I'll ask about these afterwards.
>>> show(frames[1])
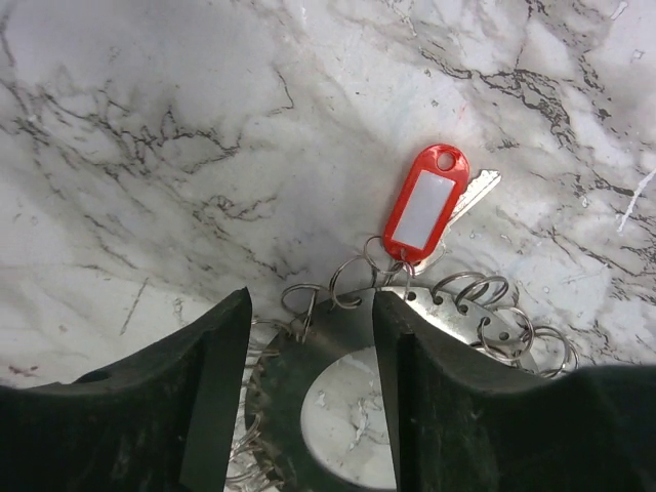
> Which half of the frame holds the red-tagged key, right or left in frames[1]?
right
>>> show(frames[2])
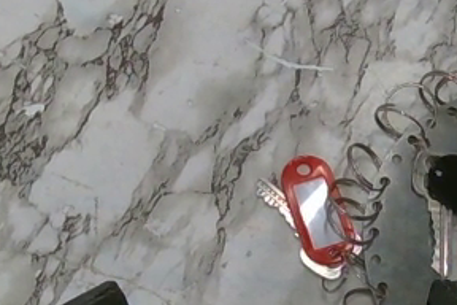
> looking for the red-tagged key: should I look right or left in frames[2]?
right
